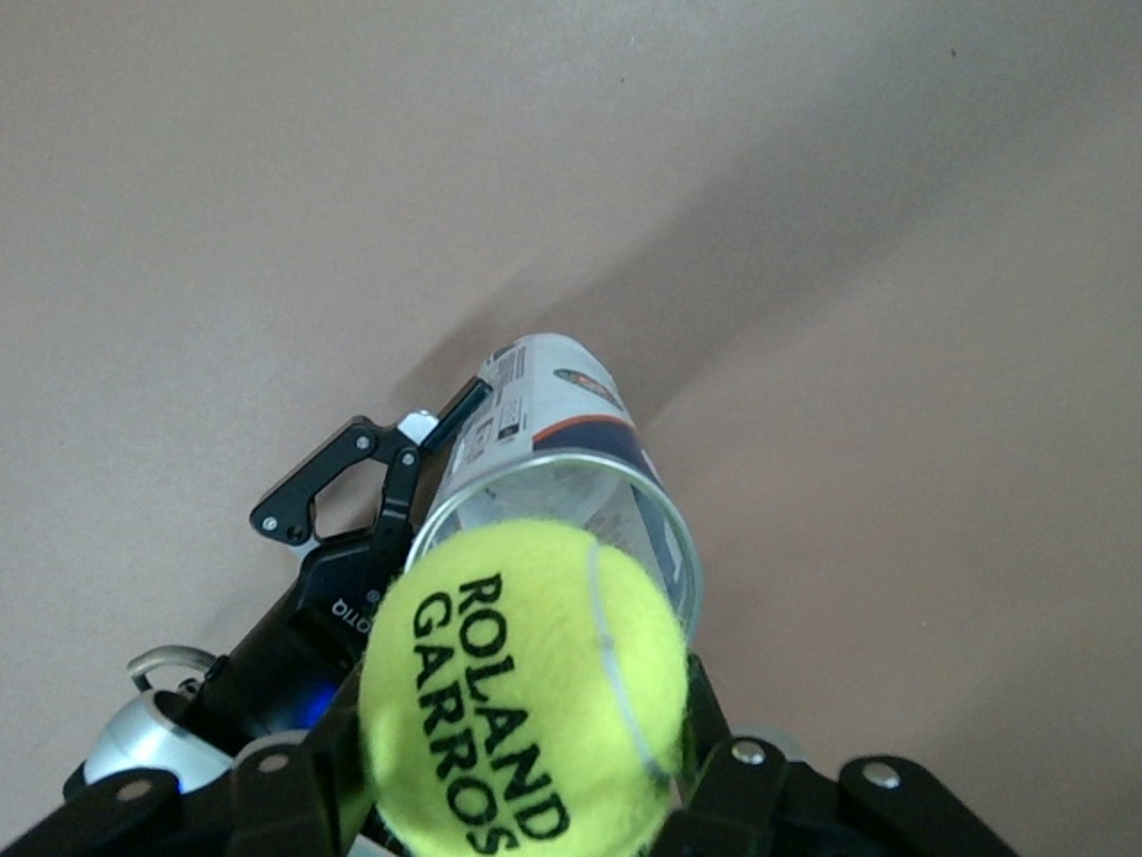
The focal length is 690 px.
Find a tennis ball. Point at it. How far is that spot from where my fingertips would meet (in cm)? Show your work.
Where the fingertips would meet: at (529, 682), depth ≈ 16.4 cm
Tennis ball: at (525, 670), depth ≈ 11.5 cm
Ahead = object depth - fingertip depth = 11.5 - 16.4 = -4.9 cm
Right of the fingertips ≈ 0.3 cm
Down from the fingertips ≈ -2.0 cm
Total distance = √(ahead² + right² + down²) = √((-4.9)² + 0.3² + (-2.0)²) = 5.3 cm
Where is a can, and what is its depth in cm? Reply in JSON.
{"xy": [548, 447], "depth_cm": 16.4}
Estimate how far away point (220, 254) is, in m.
0.34
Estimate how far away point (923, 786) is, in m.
0.10
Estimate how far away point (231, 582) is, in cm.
38.7
